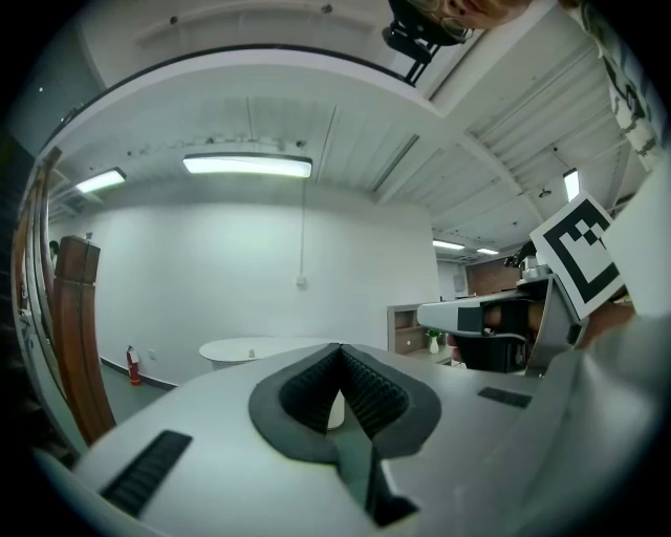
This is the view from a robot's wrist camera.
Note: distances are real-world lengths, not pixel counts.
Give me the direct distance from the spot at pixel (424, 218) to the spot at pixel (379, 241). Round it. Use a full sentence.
The 3D distance between the spot at pixel (424, 218) and the spot at pixel (379, 241) comes to 1.1m.
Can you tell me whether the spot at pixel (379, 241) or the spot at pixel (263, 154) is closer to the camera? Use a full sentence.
Of the spot at pixel (379, 241) and the spot at pixel (263, 154), the lower depth value goes to the spot at pixel (263, 154).
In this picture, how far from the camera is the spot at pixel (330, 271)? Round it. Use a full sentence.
The spot at pixel (330, 271) lies at roughly 1.7m from the camera.
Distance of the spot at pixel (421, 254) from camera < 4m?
Yes
